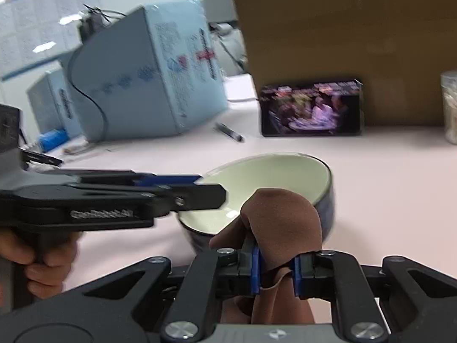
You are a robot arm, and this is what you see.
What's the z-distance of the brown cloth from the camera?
116 mm
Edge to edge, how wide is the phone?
75 mm
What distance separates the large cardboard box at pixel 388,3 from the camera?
340 mm
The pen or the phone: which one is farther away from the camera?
The pen
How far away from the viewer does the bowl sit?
246 mm
